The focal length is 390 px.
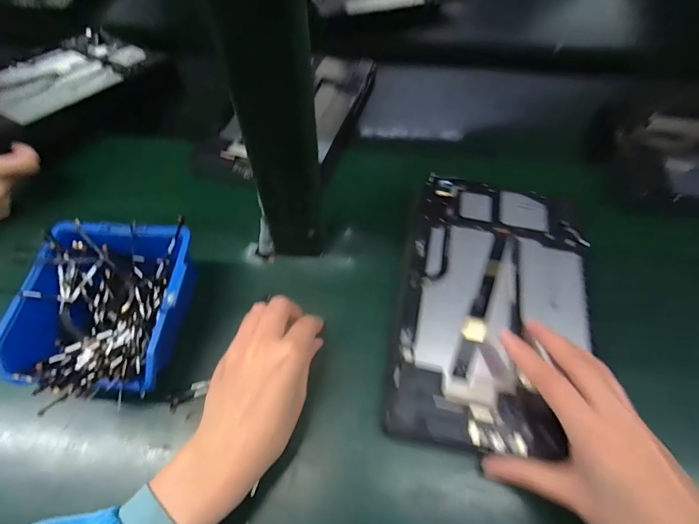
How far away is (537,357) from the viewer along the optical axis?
10.32 inches

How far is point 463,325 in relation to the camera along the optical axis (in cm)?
30.4

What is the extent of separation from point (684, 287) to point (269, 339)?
1.867 ft

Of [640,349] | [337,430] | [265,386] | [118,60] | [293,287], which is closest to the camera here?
[265,386]

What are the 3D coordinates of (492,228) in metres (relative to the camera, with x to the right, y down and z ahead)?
(0.134, -0.032, 0.359)

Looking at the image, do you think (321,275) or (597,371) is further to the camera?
(321,275)

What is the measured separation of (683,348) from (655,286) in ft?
0.335

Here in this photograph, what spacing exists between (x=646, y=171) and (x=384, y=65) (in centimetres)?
39.3

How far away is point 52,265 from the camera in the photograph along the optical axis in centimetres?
30.2

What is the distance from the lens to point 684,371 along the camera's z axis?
1.603 ft

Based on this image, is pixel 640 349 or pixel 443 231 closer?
pixel 443 231

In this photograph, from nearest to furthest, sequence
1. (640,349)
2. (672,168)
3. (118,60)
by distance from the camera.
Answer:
1. (672,168)
2. (118,60)
3. (640,349)

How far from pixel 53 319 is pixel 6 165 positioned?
0.595 ft

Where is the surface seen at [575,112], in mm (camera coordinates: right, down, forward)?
(314, -208, 535)

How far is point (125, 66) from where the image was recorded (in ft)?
1.574

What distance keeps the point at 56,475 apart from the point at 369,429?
0.229 metres

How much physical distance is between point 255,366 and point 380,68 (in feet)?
1.730

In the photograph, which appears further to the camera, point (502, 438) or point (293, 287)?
point (293, 287)

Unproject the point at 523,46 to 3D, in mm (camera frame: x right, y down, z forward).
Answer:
(267, -332, 592)

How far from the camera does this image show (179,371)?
12.35 inches

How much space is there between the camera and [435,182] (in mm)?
380

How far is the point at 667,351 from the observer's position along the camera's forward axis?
0.519 metres

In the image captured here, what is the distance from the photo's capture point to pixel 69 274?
311 millimetres
